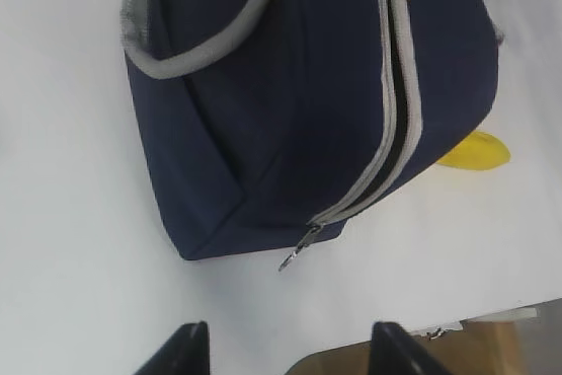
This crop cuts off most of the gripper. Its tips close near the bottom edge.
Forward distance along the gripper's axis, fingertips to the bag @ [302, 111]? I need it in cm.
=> 11.8
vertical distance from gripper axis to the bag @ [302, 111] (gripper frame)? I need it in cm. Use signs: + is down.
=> -4.2
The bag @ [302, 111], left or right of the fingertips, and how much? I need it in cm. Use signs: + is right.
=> +0.6
